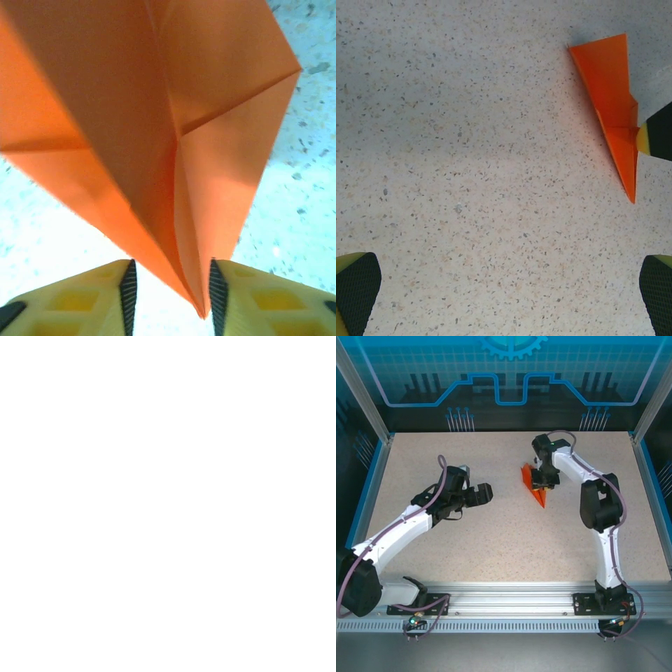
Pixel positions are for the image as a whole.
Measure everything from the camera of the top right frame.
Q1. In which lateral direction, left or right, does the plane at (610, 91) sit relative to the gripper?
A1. right

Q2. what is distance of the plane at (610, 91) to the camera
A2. about 31.9 centimeters

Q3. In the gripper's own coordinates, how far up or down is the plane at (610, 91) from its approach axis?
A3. up: 0.7 centimeters

